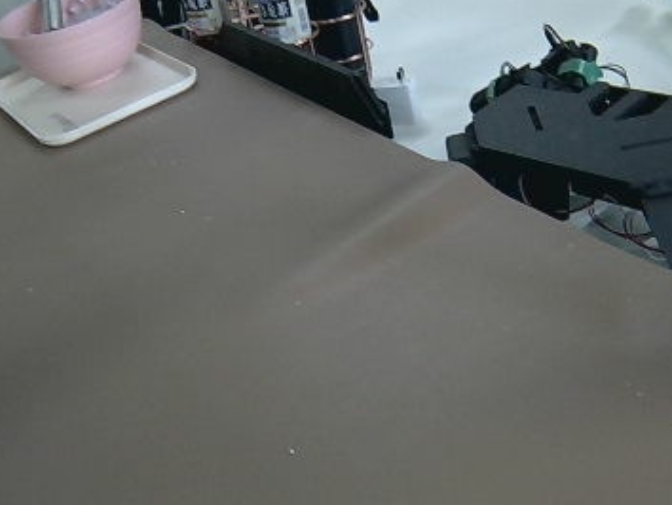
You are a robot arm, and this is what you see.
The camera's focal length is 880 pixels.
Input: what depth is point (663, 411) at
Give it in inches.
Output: approx. 20.6 inches
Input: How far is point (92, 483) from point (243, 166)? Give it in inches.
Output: approx. 16.9 inches
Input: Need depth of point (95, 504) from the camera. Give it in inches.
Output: approx. 22.3 inches
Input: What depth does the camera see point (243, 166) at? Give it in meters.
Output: approx. 0.930 meters
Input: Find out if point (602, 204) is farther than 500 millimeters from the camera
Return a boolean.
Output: true
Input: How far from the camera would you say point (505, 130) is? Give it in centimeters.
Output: approx. 82.4 centimeters
